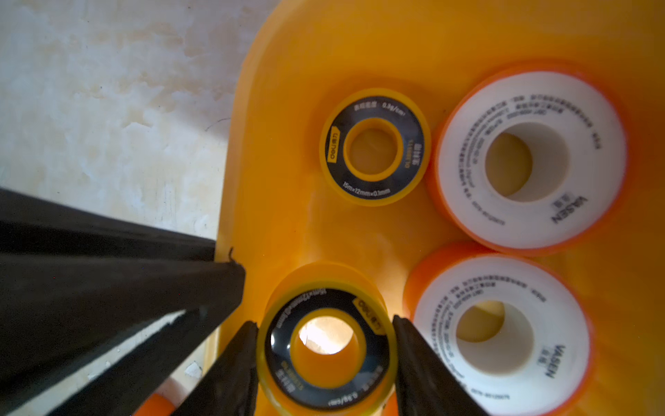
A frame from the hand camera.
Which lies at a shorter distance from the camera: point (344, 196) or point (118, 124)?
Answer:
Should be point (344, 196).
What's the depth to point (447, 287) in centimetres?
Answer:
Close to 10.7 centimetres.
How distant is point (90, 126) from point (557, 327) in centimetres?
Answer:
About 31.4 centimetres apart.
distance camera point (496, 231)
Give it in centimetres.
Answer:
Roughly 10.4 centimetres.
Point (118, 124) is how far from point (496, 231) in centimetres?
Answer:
Looks like 25.5 centimetres.
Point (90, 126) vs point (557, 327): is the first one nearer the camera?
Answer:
No
